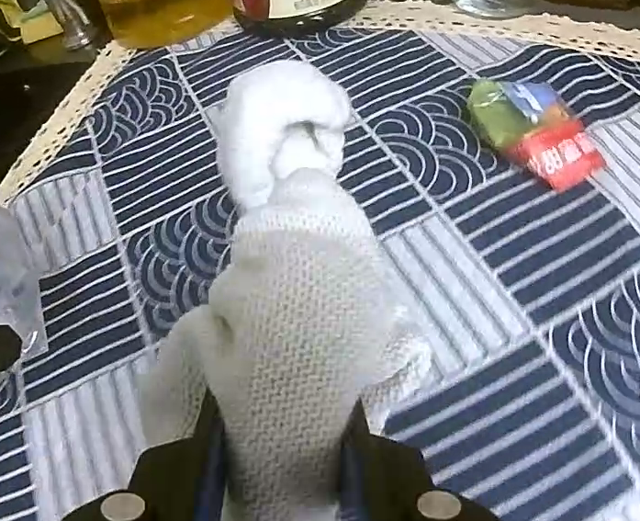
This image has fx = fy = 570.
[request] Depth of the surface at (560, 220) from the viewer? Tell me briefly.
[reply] Depth: 241 millimetres.
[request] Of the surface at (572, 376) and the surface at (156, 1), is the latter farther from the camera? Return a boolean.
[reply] true
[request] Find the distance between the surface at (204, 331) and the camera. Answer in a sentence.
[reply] That's 124 millimetres.
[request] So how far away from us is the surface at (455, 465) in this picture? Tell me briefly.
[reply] Maybe 191 millimetres.
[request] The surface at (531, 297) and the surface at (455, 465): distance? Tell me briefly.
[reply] Straight line: 77 millimetres.
